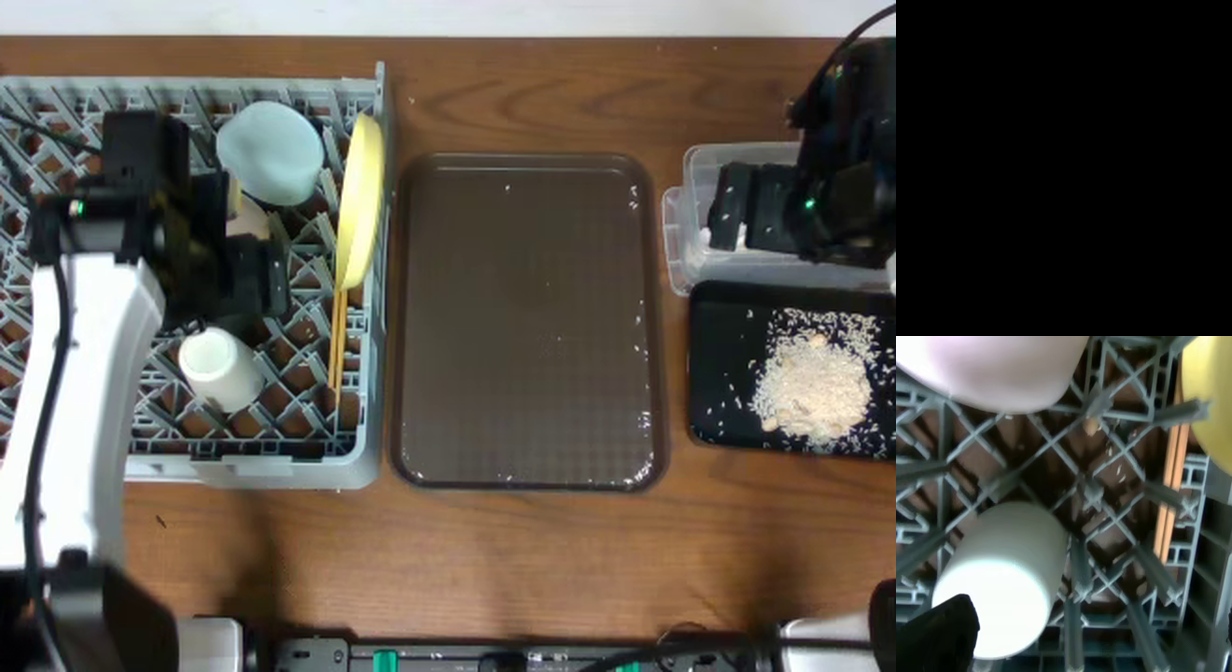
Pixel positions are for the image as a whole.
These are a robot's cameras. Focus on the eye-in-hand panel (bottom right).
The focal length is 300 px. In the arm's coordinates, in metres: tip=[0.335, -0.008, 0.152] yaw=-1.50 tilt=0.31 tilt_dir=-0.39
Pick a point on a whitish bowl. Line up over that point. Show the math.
Whitish bowl: pixel (981, 369)
Going straight down, the gripper lands at: (1075, 511)
Offset right in the picture ~ -0.045 m
Offset up in the picture ~ 0.084 m
Picture right, in the arm's axes = (cos(yaw), sin(yaw)) = (cos(-1.50), sin(-1.50)) = (0.071, -0.997)
Picture up, in the arm's axes = (-sin(yaw), cos(yaw)) = (0.997, 0.071)
Move = offset right * picture right + offset up * picture up = -0.045 * (0.071, -0.997) + 0.084 * (0.997, 0.071) = (0.081, 0.051) m
New position = tip + move = (0.335, -0.008) + (0.081, 0.051) = (0.416, 0.043) m
Length of the move = sqrt(0.081**2 + 0.051**2) = 0.096 m
Lined up to begin with (within 0.02 m)? 0.096 >= 0.02, so no
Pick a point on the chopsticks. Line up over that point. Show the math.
Chopsticks: pixel (1179, 461)
Going straight down, the gripper lands at: (1075, 511)
Offset right in the picture ~ 0.079 m
Offset up in the picture ~ 0.043 m
Picture right, in the arm's axes = (cos(yaw), sin(yaw)) = (cos(-1.50), sin(-1.50)) = (0.071, -0.997)
Picture up, in the arm's axes = (-sin(yaw), cos(yaw)) = (0.997, 0.071)
Move = offset right * picture right + offset up * picture up = 0.079 * (0.071, -0.997) + 0.043 * (0.997, 0.071) = (0.048, -0.076) m
New position = tip + move = (0.335, -0.008) + (0.048, -0.076) = (0.383, -0.084) m
Length of the move = sqrt(0.048**2 + (-0.076)**2) = 0.090 m
Lined up to begin with (within 0.02 m)? 0.090 >= 0.02, so no
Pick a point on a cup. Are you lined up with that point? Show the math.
Cup: pixel (1000, 588)
Going straight down, the gripper lands at: (1075, 511)
Offset right in the picture ~ -0.041 m
Offset up in the picture ~ -0.015 m
Picture right, in the arm's axes = (cos(yaw), sin(yaw)) = (cos(-1.50), sin(-1.50)) = (0.071, -0.997)
Picture up, in the arm's axes = (-sin(yaw), cos(yaw)) = (0.997, 0.071)
Move = offset right * picture right + offset up * picture up = -0.041 * (0.071, -0.997) + (-0.015) * (0.997, 0.071) = (-0.018, 0.040) m
New position = tip + move = (0.335, -0.008) + (-0.018, 0.040) = (0.317, 0.032) m
Length of the move = sqrt((-0.018)**2 + 0.040**2) = 0.044 m
Lined up (within 0.02 m)? 0.044 >= 0.02, so no
